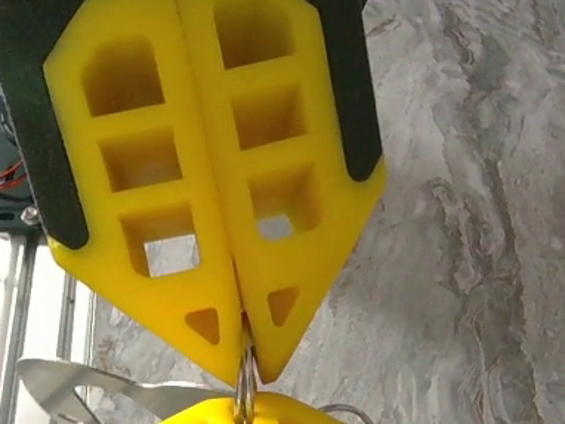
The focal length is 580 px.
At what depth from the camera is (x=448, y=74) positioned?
0.57 m

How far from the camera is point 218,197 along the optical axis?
83 mm

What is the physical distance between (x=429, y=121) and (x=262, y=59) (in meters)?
0.47

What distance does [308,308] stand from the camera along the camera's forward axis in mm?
88

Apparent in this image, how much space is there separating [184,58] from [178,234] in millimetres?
28

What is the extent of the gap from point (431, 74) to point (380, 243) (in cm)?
20.3

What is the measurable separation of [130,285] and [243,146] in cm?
2.7

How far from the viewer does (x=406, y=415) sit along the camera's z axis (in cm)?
38.5

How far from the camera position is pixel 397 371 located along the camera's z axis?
1.311ft

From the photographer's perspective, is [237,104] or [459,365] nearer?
[237,104]

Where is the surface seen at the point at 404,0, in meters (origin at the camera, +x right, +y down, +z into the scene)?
(0.128, -0.223, 0.617)

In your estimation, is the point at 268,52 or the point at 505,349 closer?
the point at 268,52

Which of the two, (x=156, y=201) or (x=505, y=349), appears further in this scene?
(x=505, y=349)

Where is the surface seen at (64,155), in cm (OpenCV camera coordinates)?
(-3.0, -0.8, 7.8)

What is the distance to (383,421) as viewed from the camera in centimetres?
38.0

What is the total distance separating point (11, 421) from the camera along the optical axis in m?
0.33

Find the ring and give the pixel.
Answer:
(244, 374)

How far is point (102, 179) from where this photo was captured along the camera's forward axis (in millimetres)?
78
